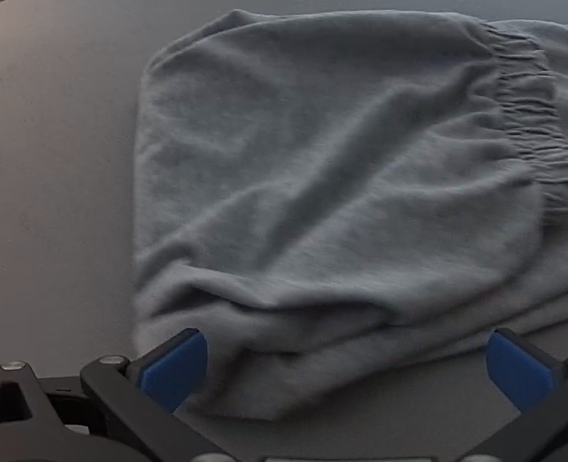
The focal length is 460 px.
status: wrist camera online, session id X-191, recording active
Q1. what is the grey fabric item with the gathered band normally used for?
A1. wearing as clothing

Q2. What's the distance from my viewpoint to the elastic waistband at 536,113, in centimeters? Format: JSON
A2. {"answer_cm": 25.0}

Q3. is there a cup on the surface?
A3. no

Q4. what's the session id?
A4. X-191

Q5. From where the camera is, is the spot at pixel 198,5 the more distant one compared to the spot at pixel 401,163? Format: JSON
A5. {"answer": true}

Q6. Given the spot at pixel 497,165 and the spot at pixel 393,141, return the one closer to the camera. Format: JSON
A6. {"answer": "spot at pixel 497,165"}

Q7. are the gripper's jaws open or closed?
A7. open

